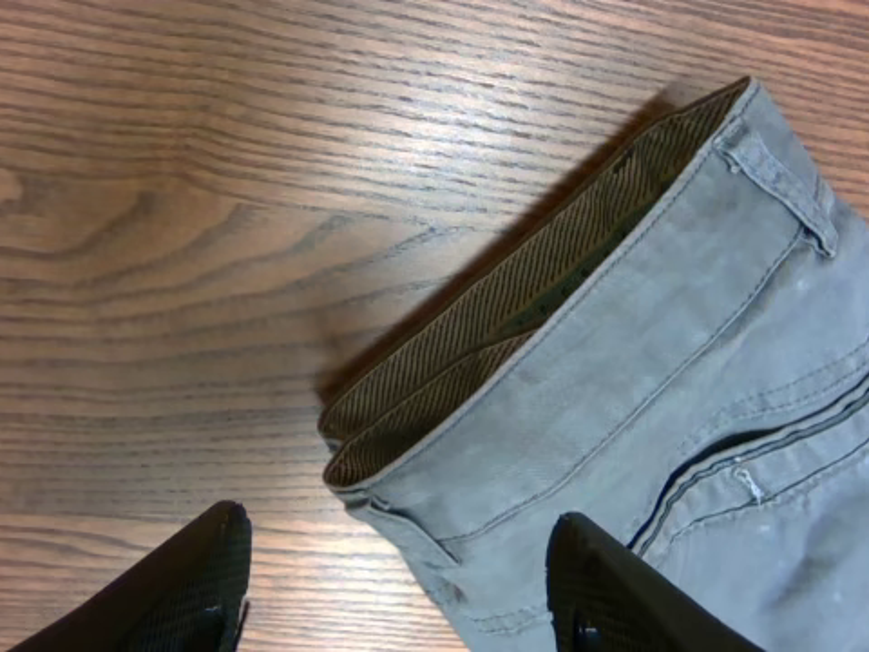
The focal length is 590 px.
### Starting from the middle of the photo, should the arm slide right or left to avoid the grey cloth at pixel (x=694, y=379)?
left

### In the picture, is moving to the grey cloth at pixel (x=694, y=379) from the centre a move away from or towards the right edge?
towards

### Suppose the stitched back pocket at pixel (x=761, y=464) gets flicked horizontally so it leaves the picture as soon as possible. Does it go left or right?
right

